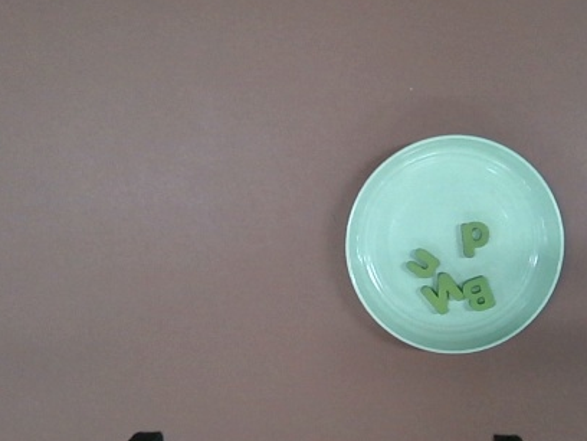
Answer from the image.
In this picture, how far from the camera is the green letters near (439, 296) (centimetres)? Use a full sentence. The estimated depth of the green letters near (439, 296) from the camera is 51.2 centimeters.
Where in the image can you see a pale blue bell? There isn't a pale blue bell in this view.
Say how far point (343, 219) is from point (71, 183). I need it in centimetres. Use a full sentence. Point (343, 219) and point (71, 183) are 26.0 centimeters apart.
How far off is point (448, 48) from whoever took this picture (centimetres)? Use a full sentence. The estimated depth of point (448, 48) from the camera is 51.8 centimeters.
